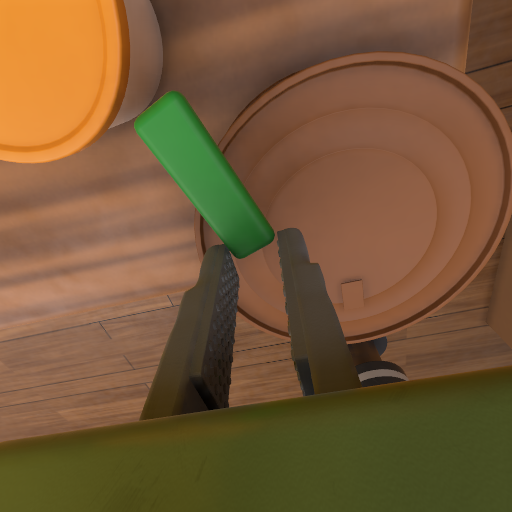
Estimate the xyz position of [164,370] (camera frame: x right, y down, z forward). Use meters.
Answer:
(-0.024, 0.030, 0.073)

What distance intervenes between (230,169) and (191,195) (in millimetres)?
19

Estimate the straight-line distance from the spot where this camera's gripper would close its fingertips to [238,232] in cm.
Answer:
2.8

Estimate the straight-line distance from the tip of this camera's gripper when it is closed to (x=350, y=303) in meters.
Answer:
0.089

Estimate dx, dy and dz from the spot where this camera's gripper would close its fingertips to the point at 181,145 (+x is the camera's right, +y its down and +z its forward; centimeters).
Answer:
(-2.8, -3.3, -4.4)

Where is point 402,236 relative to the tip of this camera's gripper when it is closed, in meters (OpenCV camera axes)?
(0.088, -0.004, 0.022)

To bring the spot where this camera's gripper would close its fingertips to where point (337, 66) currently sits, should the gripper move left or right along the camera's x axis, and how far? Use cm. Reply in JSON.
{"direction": "right", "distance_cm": 3.5}

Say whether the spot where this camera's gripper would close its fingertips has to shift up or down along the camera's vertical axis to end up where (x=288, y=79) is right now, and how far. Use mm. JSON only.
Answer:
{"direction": "up", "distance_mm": 71}

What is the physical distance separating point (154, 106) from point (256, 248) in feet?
0.217

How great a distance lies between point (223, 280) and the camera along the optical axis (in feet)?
0.357

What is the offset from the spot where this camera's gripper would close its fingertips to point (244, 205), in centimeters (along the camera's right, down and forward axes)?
(-0.5, -1.3, -3.2)

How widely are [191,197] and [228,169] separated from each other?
19mm

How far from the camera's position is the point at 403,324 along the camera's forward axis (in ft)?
0.661

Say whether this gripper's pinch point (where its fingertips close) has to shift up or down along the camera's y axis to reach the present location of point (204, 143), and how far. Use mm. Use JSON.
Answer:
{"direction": "up", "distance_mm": 34}

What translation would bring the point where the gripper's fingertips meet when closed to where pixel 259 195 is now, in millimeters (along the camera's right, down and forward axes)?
(1, -26, 8)

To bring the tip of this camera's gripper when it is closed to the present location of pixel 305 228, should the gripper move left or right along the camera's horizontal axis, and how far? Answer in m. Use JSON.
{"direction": "right", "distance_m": 0.029}

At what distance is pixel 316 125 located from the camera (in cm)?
13.6

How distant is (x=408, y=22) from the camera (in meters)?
0.159

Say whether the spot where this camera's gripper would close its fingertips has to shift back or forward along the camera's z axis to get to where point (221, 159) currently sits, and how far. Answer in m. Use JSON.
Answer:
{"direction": "back", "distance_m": 0.040}

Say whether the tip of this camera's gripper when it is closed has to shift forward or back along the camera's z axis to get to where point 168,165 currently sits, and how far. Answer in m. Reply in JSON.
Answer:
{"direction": "back", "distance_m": 0.040}
